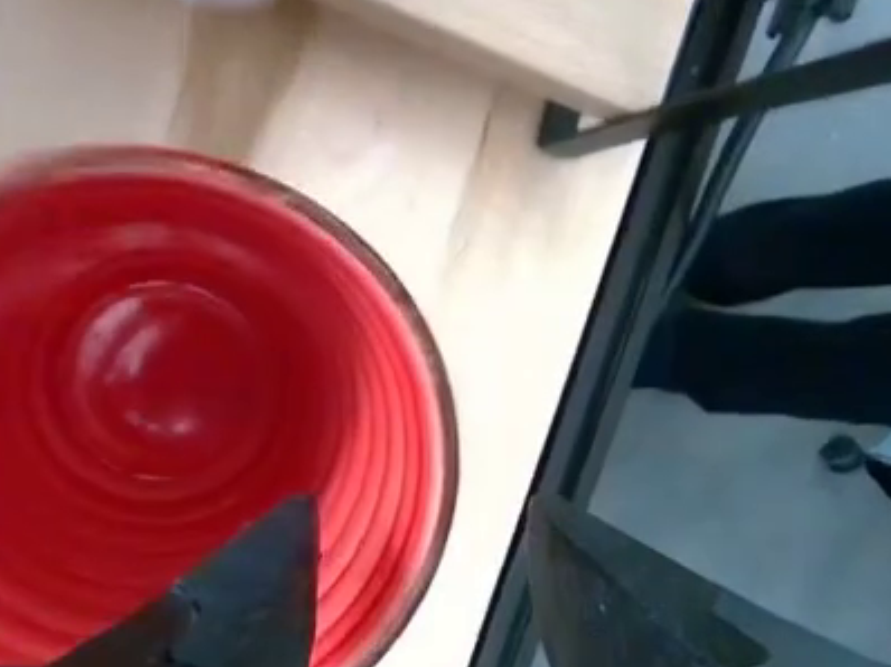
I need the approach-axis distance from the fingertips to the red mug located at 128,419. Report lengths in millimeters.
72 millimeters

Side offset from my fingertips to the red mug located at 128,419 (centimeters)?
Left 7.0 centimeters

